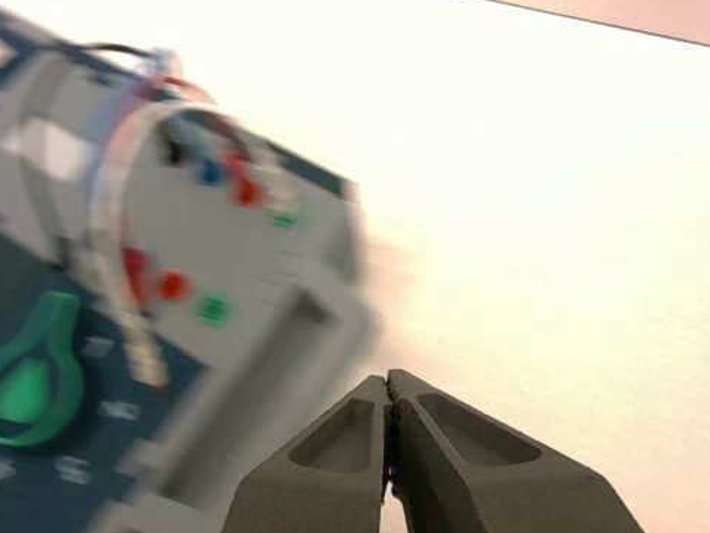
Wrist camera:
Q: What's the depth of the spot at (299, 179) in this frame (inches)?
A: 12.0 inches.
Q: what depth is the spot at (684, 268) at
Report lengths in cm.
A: Its depth is about 36.2 centimetres.
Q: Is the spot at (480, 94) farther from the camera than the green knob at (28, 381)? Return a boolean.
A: true
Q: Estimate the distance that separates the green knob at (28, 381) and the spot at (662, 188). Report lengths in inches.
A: Straight line: 14.2 inches.
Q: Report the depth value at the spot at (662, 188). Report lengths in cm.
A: That's 38.5 centimetres.
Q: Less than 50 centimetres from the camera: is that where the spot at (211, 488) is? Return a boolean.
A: true
